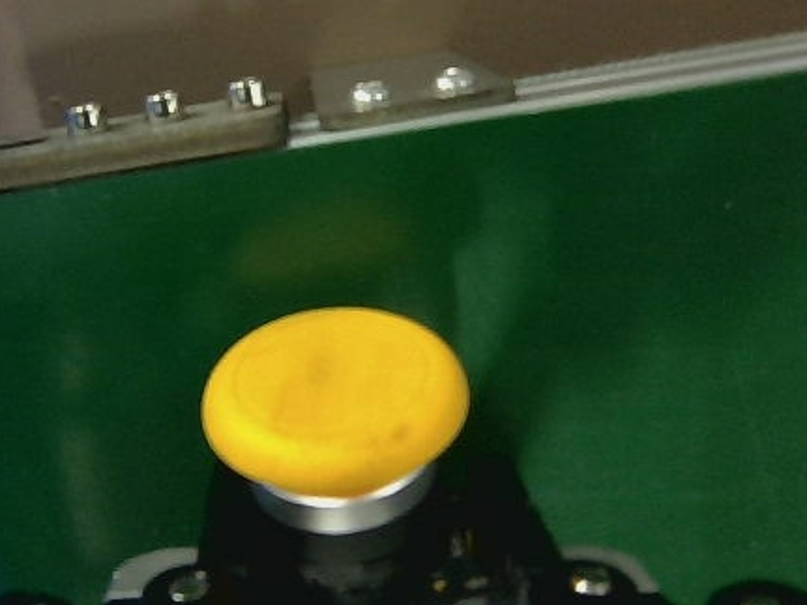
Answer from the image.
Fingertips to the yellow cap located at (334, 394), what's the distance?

approx. 1.4 inches

